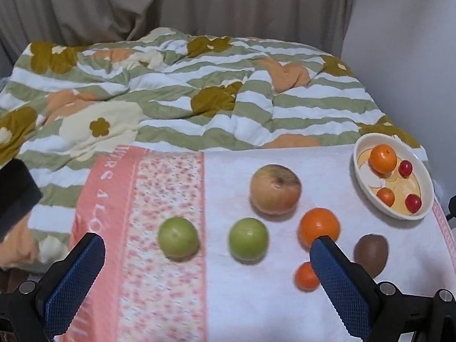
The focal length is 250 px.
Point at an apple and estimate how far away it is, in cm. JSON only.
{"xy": [249, 237], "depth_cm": 27.7}
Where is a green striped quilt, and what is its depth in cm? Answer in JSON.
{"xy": [167, 91], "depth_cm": 83.2}
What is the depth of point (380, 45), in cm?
87.3
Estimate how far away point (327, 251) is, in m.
0.089
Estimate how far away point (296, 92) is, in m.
0.883
